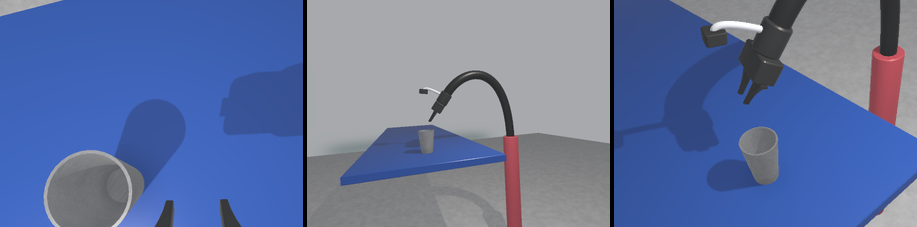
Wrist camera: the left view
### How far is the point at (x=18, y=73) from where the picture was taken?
14.1 in

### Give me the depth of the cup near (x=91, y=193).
9.7 in

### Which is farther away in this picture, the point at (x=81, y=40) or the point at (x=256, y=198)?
The point at (x=81, y=40)

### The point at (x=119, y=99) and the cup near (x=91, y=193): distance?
5.5 in

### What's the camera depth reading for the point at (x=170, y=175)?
10.8 in

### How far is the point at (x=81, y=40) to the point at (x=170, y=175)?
9.8 in

